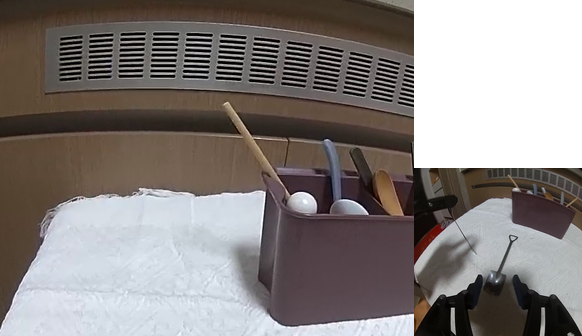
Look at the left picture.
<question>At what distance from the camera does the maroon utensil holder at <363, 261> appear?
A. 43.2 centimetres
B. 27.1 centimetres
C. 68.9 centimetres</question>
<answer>B</answer>
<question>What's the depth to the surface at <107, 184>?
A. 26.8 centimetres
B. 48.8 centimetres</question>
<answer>B</answer>
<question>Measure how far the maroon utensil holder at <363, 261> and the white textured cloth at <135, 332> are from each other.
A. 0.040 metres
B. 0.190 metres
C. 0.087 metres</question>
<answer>B</answer>
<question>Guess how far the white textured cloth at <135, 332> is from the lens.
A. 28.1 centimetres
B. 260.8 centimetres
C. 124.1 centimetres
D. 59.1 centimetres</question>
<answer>A</answer>
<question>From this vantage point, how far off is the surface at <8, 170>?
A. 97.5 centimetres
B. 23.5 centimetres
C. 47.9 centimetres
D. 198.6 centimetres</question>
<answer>C</answer>
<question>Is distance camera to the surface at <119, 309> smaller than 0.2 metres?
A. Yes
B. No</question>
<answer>B</answer>
